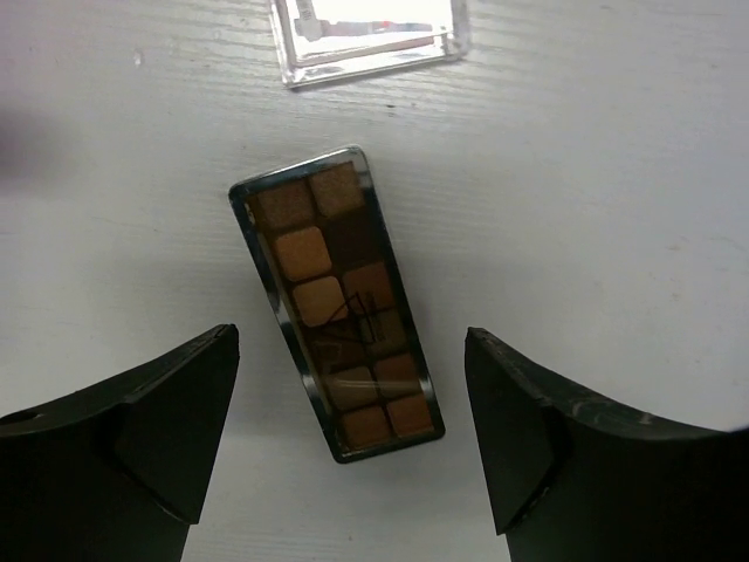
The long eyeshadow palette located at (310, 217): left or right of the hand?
Left
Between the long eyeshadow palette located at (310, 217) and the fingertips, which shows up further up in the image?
The long eyeshadow palette located at (310, 217)
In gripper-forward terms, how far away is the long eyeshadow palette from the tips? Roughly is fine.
5 cm
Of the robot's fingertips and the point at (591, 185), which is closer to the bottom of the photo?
The robot's fingertips
